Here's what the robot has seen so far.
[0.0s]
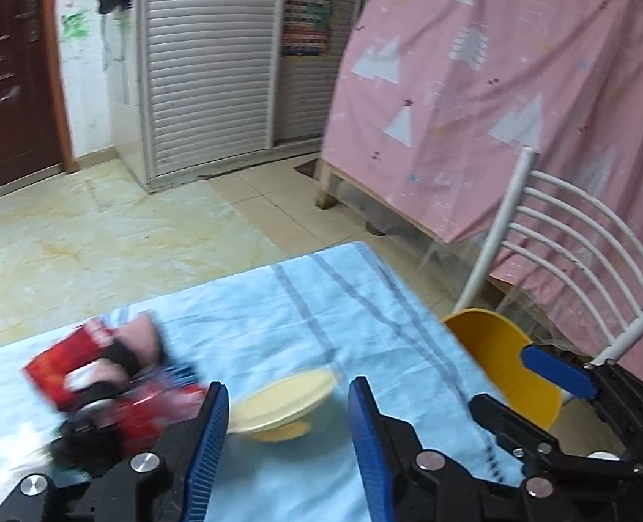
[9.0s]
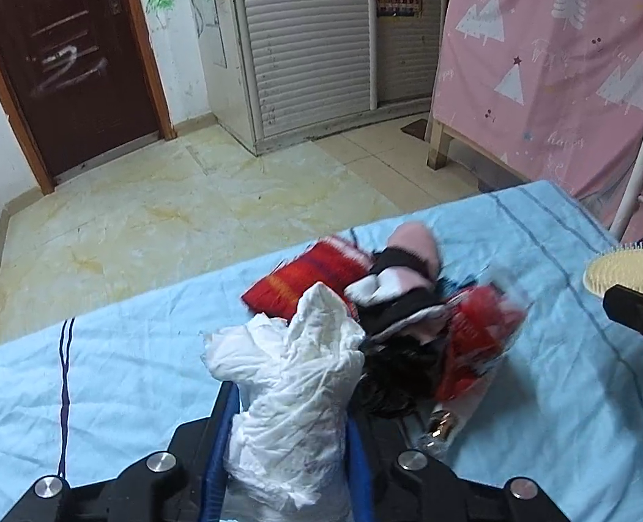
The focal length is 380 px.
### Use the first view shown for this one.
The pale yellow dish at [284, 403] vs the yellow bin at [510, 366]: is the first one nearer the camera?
Yes.

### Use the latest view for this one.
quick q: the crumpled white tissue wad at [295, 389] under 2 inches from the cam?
No.

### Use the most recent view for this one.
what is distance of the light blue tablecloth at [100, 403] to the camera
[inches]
Maybe 7.4 inches.

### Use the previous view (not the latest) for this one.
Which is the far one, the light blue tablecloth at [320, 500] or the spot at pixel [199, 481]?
The farther one is the light blue tablecloth at [320, 500].

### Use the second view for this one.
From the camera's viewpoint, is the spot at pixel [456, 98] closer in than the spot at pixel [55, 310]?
No.

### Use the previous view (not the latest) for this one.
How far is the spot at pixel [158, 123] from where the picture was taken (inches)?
Approximately 62.8 inches.

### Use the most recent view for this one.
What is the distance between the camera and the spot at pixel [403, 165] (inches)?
70.6 inches from the camera.

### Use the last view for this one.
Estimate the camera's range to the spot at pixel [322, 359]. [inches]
Roughly 4.3 inches from the viewpoint.

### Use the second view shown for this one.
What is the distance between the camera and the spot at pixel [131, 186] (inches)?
About 69.1 inches from the camera.

